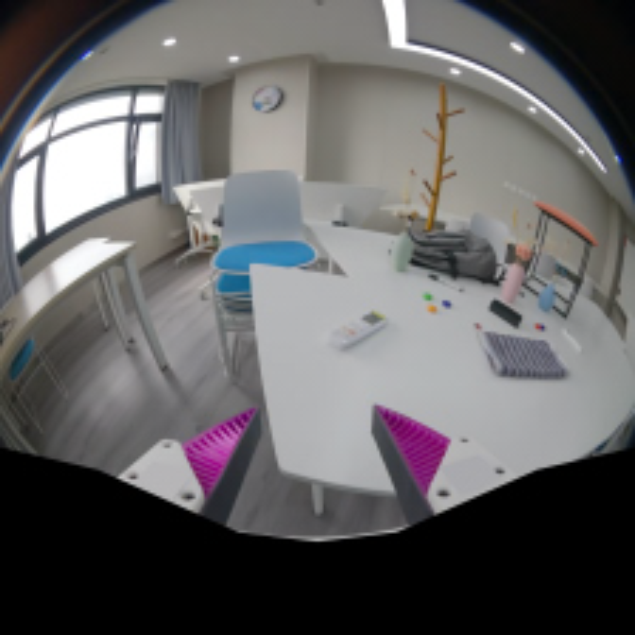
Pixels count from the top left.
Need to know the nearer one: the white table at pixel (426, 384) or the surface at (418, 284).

white table at pixel (426, 384)

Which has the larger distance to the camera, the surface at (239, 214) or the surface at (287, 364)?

surface at (239, 214)

